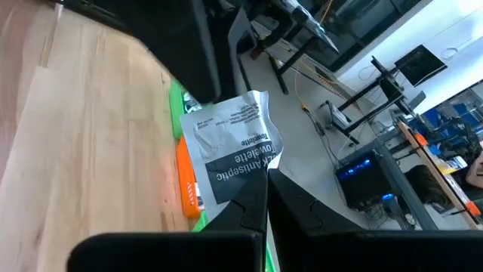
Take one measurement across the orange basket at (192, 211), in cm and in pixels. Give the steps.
Physical span ≈ 13.4 cm
Edges: (180, 139), (192, 218)
Span in pixels = √((192 - 180)² + (218 - 139)²) = 80 px
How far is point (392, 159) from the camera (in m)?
2.595
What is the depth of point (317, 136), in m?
3.086
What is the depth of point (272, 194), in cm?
8.7
